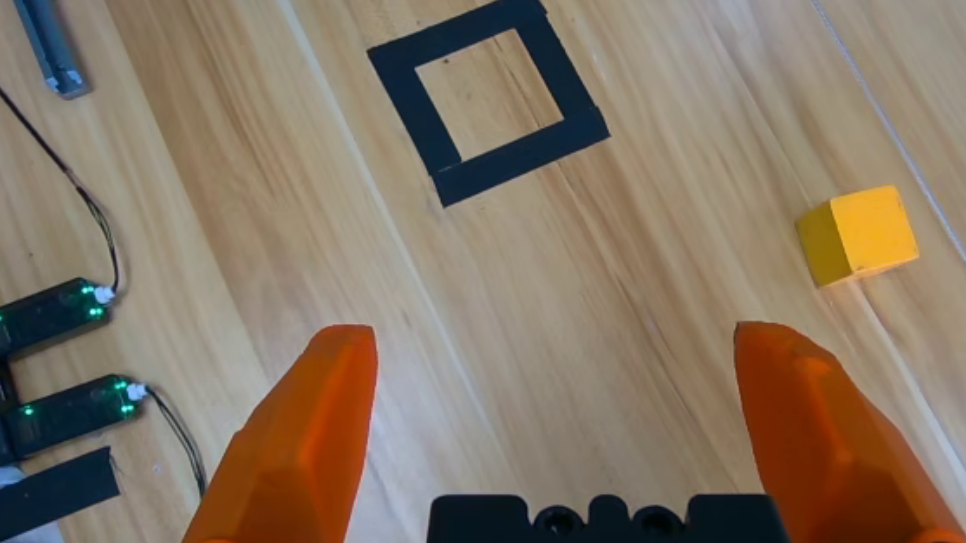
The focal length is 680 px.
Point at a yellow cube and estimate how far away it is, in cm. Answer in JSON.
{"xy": [861, 235], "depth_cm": 33.9}
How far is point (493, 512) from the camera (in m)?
0.080
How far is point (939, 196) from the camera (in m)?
0.390
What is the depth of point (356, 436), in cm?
12.7
